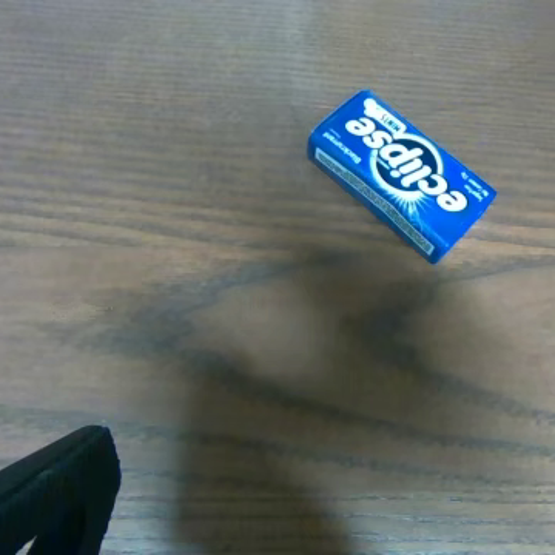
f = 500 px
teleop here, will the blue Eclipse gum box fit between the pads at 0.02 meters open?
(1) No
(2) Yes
1
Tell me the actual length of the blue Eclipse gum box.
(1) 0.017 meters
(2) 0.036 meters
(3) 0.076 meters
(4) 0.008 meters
3
